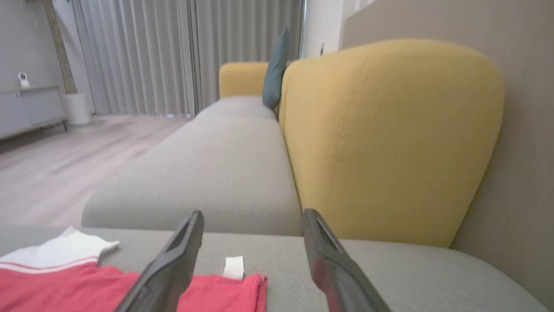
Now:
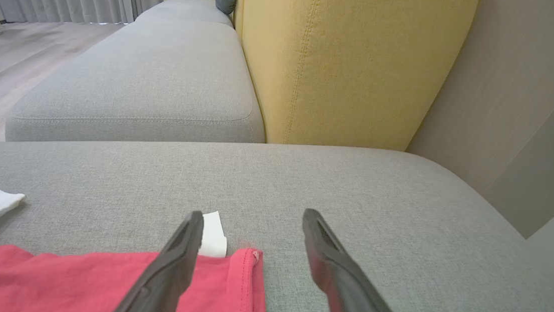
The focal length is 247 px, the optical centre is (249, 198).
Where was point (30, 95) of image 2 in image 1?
[107, 185]
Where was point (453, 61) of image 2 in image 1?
[486, 163]
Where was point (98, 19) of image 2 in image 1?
[167, 112]
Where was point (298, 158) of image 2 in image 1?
hidden
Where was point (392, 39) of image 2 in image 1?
[419, 148]
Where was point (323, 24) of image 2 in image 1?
[352, 138]
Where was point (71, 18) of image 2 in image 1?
[146, 111]
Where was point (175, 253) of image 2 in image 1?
on the gripper
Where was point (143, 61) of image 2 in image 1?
[199, 158]
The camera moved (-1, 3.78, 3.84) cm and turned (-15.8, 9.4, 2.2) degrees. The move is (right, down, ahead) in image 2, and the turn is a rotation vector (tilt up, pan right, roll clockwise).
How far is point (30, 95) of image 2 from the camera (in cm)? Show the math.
Match in image 1: (107, 185)
Lens distortion: too large to triangulate
Estimated depth ~ 51.4 cm
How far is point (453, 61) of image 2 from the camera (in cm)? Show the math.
Match in image 1: (486, 163)
Lens distortion: too large to triangulate
Estimated depth ~ 41.9 cm
